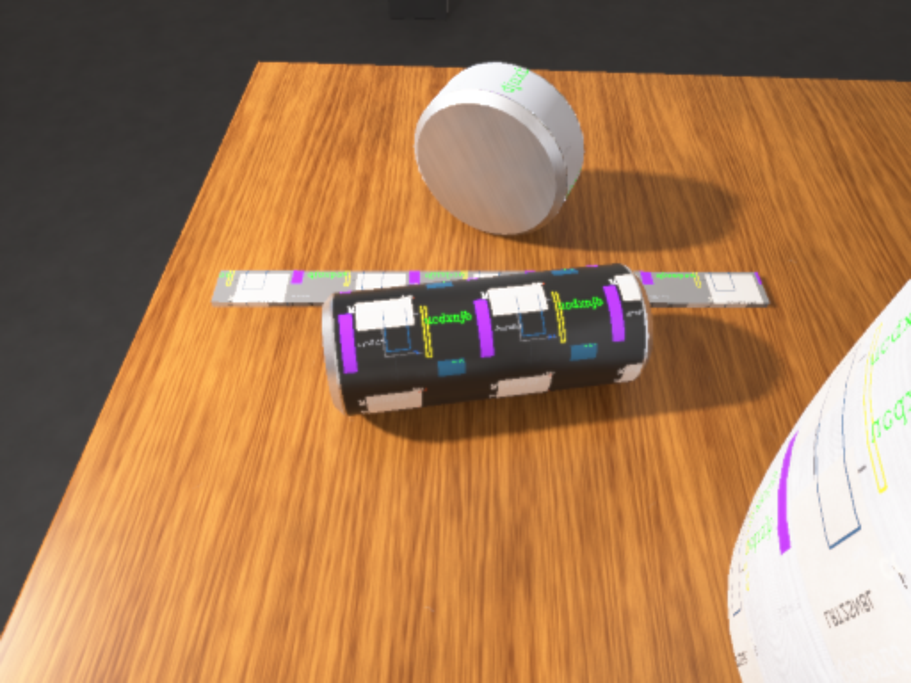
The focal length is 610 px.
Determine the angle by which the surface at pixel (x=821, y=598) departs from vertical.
4°
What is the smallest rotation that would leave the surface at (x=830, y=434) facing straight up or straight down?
88°
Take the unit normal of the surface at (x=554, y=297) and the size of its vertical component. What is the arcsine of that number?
84°
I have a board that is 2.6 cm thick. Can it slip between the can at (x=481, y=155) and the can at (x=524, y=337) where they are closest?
yes
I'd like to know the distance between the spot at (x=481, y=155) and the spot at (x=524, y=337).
11.0 cm
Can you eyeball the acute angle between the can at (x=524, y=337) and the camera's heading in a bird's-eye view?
81°
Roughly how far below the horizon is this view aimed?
53°
